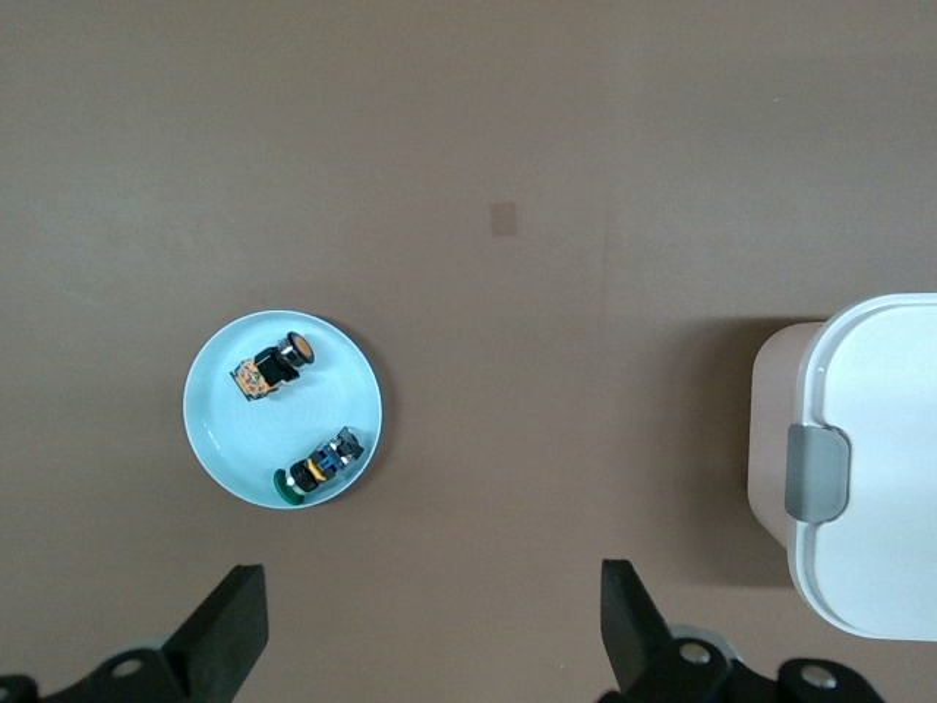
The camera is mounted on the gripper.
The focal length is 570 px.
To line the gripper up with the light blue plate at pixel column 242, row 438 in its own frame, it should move 21.2 centimeters left and 4.9 centimeters down.
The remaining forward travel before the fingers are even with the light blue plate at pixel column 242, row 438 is 37.6 centimeters.
